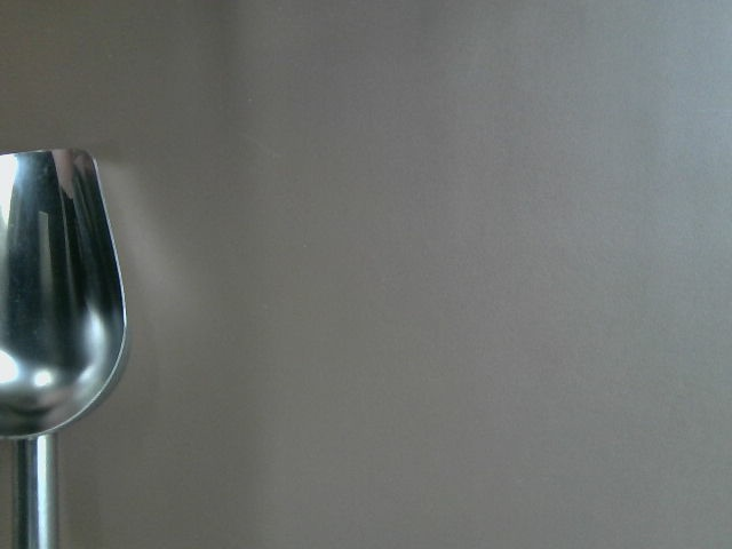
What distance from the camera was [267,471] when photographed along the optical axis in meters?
0.292

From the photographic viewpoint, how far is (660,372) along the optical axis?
300mm

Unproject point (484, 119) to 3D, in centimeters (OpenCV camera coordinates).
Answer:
(6.5, -8.5, 29.4)

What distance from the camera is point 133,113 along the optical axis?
28.7cm

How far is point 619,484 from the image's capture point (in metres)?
0.300

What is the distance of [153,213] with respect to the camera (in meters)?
0.288

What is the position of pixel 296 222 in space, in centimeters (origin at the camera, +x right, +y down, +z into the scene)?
(-3.9, -2.8, 29.1)

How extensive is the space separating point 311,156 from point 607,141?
0.166 meters

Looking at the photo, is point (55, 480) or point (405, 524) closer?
point (55, 480)

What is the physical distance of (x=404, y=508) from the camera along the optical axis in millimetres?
295

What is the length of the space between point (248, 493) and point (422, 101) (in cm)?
23.7

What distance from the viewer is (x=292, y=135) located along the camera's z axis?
0.290 m

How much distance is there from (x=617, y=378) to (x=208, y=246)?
0.240m

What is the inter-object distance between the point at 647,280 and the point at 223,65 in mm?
265

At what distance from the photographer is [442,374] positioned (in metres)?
0.295

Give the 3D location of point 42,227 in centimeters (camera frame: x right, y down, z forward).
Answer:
(-16.7, -2.4, 27.1)

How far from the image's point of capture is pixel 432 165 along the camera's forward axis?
29.3 cm

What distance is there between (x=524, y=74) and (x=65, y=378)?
0.291 meters

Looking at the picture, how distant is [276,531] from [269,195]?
0.186 m

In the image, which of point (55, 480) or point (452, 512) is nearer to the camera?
point (55, 480)
